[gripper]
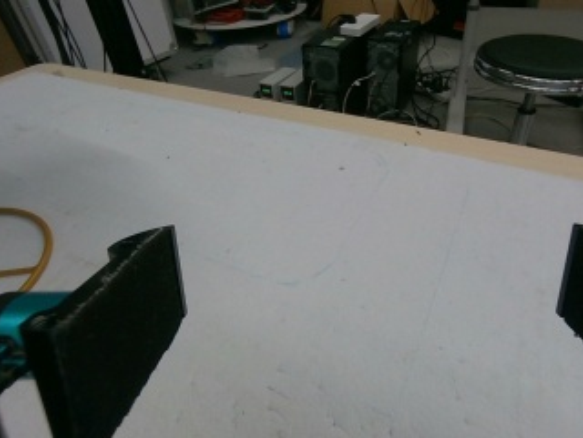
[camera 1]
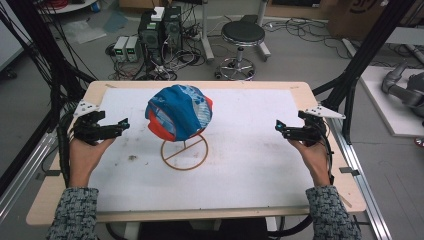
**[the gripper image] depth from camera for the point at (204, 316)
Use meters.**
0.244 metres

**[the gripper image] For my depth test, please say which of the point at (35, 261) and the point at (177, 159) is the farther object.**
the point at (177, 159)

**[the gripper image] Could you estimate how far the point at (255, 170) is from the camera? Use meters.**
0.352 metres

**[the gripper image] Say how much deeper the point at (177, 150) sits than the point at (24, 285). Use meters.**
0.121 metres

